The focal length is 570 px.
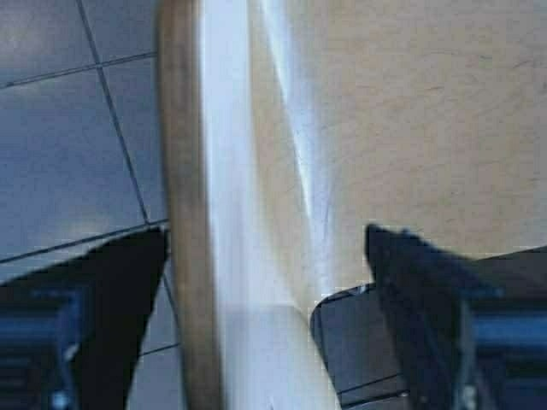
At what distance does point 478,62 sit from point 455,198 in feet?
0.447

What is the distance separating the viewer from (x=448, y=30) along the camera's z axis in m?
0.490

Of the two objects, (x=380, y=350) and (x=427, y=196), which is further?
(x=380, y=350)

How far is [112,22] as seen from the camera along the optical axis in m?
0.835

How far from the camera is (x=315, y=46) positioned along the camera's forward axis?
47.6cm

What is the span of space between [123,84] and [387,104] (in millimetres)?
511

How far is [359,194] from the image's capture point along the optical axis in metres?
0.552

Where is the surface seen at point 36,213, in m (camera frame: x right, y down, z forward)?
(-0.401, -0.014, 0.948)

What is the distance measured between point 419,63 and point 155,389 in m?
0.933

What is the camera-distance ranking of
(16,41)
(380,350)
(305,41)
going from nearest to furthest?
(305,41) → (16,41) → (380,350)

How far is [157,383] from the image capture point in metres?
1.189

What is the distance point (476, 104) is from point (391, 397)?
1.017 metres

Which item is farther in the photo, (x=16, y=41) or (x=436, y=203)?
(x=16, y=41)

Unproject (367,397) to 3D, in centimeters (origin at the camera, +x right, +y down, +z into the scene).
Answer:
(22.2, 42.8, 137.6)

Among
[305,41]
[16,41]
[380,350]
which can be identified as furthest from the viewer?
[380,350]

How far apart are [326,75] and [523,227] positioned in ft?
0.948

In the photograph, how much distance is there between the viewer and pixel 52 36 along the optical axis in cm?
82.7

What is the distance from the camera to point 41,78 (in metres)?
0.851

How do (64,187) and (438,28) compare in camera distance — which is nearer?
(438,28)

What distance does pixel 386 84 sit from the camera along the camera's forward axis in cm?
50.6

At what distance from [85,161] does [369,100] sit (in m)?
0.575

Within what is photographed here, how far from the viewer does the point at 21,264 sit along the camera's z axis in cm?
98.5

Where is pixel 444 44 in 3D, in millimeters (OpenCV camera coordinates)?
(149, -156, 500)
